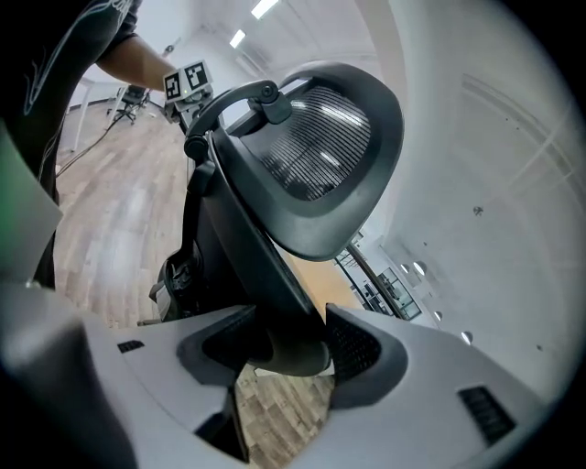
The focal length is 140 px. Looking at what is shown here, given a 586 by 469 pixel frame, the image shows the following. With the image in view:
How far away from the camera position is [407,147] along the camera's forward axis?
1.048 metres

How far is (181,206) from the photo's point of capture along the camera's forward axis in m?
1.348

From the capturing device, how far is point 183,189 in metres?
1.555

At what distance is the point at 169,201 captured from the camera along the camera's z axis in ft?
4.093

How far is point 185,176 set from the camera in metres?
1.761
